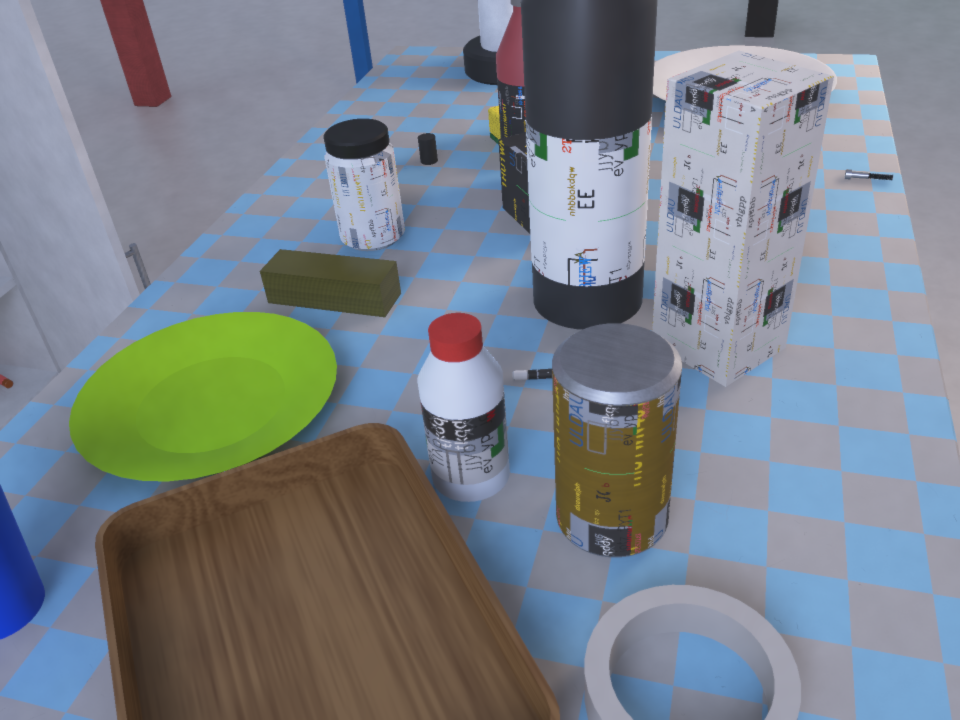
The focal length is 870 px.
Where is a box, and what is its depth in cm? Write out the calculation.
Pixel: (735, 208)
Edge pixels: (698, 370), (754, 55)
Apparent size = √((754 − 698)² + (370 − 55)²) = 320 px
Physical size ≈ 21.1 cm
Distance from the camera = focal length × physical size / apparent size = 870 × 21.1 / 320 = 57.4 cm
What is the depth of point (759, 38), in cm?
359.3
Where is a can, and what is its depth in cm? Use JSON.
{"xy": [614, 437], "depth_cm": 43.4}
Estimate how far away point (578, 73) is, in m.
0.55
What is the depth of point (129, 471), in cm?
55.6
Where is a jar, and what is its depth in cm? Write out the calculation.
Pixel: (364, 184)
Edge pixels: (352, 119), (377, 249)
Apparent size = √((377 − 352)² + (249 − 119)²) = 132 px
Physical size ≈ 11.4 cm
Distance from the camera = focal length × physical size / apparent size = 870 × 11.4 / 132 = 75.1 cm
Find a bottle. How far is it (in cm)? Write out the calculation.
Pixel: (463, 411)
Edge pixels: (422, 410), (504, 403)
Apparent size = √((504 − 422)² + (410 − 403)²) = 82 px
Physical size ≈ 4.8 cm
Distance from the camera = focal length × physical size / apparent size = 870 × 4.8 / 82 = 50.9 cm
